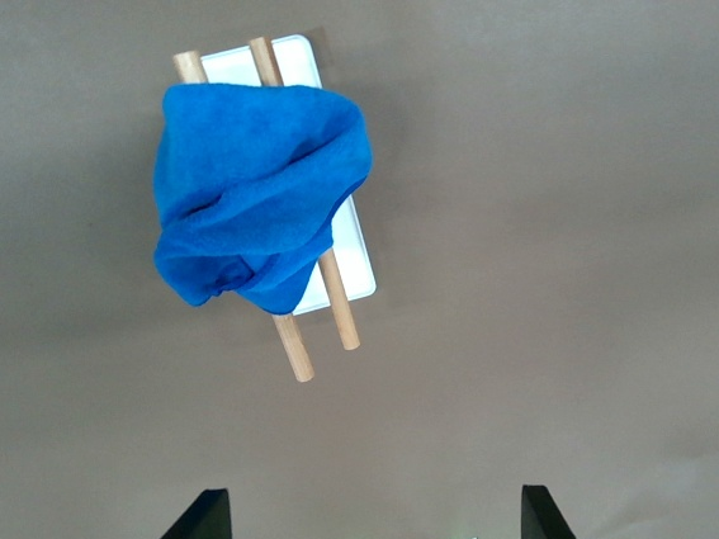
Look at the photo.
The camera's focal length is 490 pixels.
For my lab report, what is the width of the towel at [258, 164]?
11.8 cm.
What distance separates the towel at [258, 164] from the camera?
28.3 cm.
